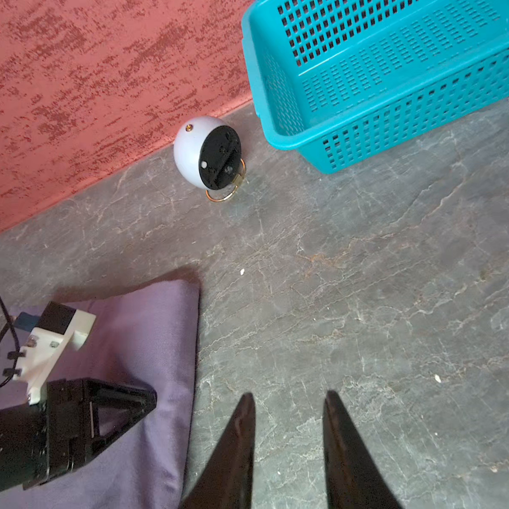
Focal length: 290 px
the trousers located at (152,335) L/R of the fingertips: left
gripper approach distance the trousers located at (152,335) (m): 0.209
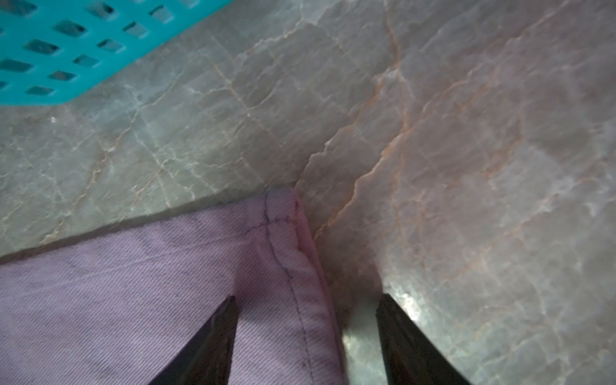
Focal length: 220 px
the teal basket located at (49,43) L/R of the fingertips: left
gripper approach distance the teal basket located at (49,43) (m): 0.012
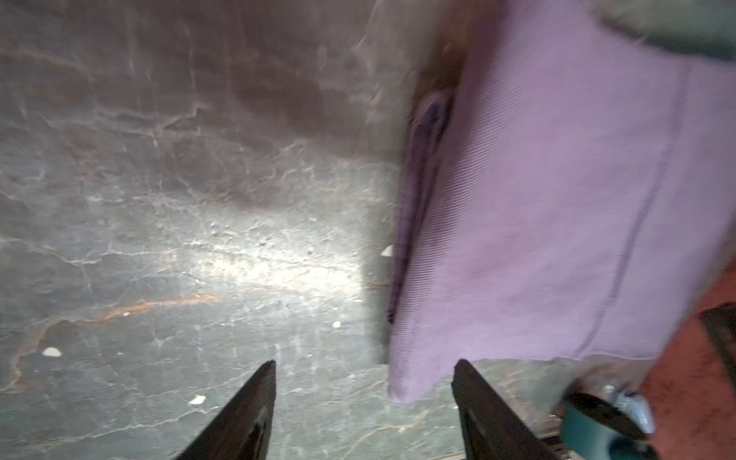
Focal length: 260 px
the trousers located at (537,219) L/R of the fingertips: right
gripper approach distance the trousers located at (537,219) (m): 0.076
